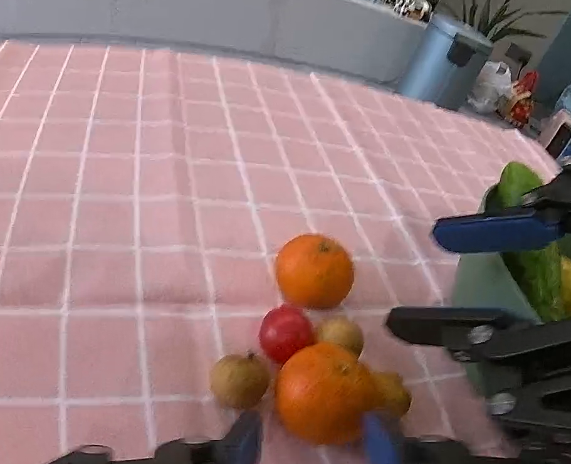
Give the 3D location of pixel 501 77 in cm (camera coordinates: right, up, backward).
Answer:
(95.4, 73.8, -188.5)

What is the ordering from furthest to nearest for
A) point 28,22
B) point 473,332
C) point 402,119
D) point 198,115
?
point 28,22 → point 402,119 → point 198,115 → point 473,332

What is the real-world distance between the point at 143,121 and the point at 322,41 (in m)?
1.45

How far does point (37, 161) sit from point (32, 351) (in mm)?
150

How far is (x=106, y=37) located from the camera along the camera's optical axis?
142.0 cm

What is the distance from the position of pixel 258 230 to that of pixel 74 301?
0.12m

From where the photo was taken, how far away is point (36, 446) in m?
0.16

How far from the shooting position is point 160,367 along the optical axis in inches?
7.93

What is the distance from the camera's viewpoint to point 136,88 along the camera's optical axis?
1.264 feet

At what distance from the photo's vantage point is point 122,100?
0.36 m

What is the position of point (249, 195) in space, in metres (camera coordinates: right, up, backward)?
(-0.024, 0.025, -0.318)

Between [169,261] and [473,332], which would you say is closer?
[473,332]

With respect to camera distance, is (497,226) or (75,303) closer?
(497,226)

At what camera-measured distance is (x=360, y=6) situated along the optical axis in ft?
5.09

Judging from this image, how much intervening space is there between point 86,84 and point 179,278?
23.4 centimetres

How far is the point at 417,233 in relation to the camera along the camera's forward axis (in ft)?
1.13

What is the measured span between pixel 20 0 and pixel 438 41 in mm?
1387

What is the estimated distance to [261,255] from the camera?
10.87 inches

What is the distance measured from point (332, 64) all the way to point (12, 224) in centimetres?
164.2

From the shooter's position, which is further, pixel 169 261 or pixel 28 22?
pixel 28 22

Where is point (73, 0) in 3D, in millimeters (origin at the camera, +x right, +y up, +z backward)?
(-695, 788, -1294)

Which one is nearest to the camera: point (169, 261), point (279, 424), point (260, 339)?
point (279, 424)

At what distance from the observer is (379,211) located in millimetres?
352
